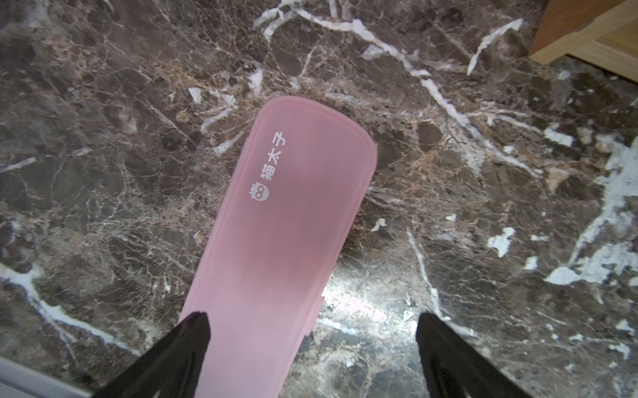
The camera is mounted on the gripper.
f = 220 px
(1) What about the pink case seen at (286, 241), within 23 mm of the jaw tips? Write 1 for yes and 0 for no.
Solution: 0
